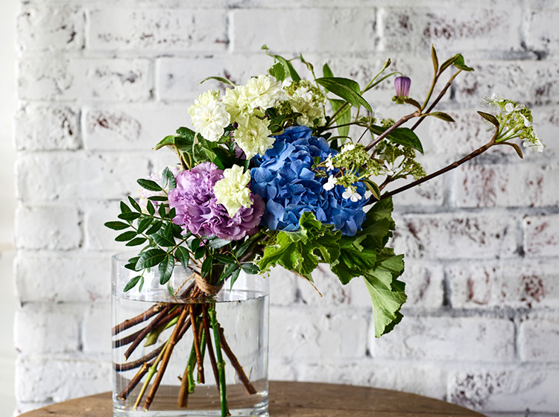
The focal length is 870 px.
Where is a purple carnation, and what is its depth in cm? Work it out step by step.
Pixel: (208, 207)
Edges: (177, 187), (256, 231)
Span in the image = √((256 − 177)² + (231 − 187)²) = 90 px
Actual span ≈ 9.9 cm
Distance from the camera = focal length × actual span / span in the image = 870 × 9.9 / 90 = 95.7 cm
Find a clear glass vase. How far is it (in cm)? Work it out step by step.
Pixel: (177, 351)
Edges: (113, 326), (267, 366)
Span in the image = √((267 − 113)² + (366 − 326)²) = 159 px
Actual span ≈ 19.1 cm
Distance from the camera = focal length × actual span / span in the image = 870 × 19.1 / 159 = 104.5 cm
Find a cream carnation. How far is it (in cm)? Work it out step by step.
Pixel: (209, 115)
Edges: (204, 92), (215, 141)
Span in the image = √((215 − 204)² + (141 − 92)²) = 50 px
Actual span ≈ 5.3 cm
Distance from the camera = focal length × actual span / span in the image = 870 × 5.3 / 50 = 92.2 cm
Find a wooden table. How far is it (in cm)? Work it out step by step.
Pixel: (299, 403)
Edges: (24, 415), (482, 415)
Span in the image = 482 − 24 = 458 px
Actual span ≈ 63.9 cm
Distance from the camera = focal length × actual span / span in the image = 870 × 63.9 / 458 = 121.4 cm
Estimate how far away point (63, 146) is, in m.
1.359
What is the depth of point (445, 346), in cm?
138.2
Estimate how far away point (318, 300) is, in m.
1.375
